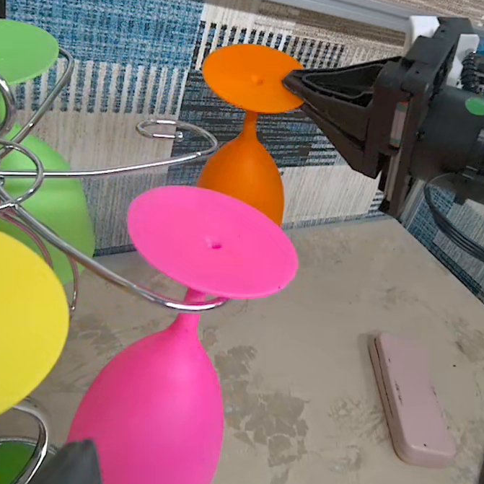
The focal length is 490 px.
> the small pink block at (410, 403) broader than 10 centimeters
No.
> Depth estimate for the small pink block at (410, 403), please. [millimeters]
586 millimeters.
